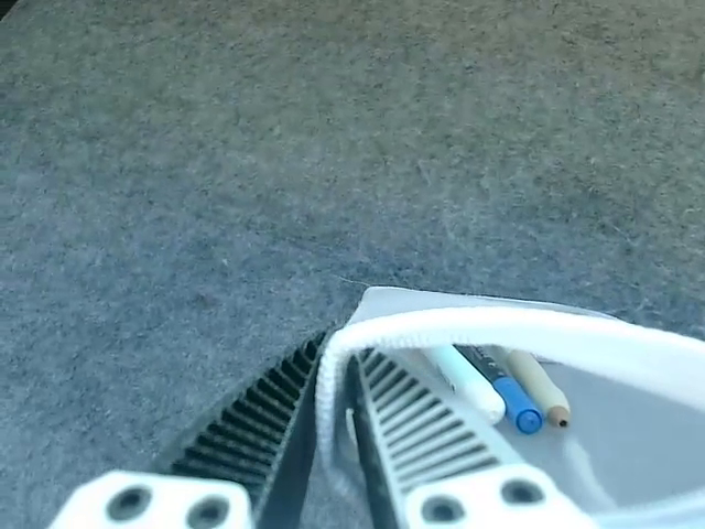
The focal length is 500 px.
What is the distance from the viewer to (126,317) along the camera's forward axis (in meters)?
0.306

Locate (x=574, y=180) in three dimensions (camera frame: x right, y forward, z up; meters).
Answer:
(0.143, 0.322, 0.046)

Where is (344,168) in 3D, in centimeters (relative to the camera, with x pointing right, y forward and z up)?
(-0.5, 33.9, 5.7)

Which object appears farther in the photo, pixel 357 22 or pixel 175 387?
pixel 357 22

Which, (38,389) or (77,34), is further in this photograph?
(77,34)

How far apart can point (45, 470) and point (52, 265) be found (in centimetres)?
12.5

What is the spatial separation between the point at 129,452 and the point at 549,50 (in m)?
0.383

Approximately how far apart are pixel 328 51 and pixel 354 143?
8.8 centimetres

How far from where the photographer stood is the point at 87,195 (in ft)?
1.128

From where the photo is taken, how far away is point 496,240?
1.009ft

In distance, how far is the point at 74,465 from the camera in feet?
0.892

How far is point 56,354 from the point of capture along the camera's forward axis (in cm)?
29.9

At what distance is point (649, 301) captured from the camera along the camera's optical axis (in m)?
0.286

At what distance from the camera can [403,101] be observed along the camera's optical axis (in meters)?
0.359

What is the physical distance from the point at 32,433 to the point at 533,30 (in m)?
0.426

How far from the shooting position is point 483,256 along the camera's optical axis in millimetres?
304

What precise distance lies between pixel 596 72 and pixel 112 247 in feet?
1.164

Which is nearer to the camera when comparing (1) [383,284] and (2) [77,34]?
(1) [383,284]

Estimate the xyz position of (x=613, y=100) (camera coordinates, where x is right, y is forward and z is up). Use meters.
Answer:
(0.181, 0.347, 0.105)

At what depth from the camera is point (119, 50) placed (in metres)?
0.398

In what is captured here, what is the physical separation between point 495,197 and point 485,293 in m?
0.066
